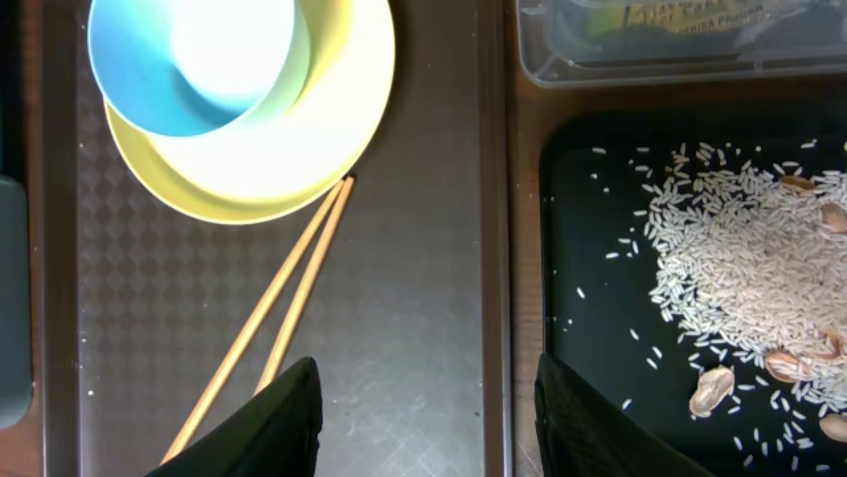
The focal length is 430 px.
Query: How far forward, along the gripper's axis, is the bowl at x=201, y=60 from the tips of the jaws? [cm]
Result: 22 centimetres
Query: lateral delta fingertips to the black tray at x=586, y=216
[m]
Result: right by 0.09 metres
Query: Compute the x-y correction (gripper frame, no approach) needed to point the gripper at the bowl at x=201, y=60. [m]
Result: left by 0.14 metres and up by 0.06 metres
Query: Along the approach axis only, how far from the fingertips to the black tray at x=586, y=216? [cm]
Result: 14 centimetres
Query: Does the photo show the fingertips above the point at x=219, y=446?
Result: yes
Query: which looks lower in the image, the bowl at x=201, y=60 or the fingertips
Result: the fingertips
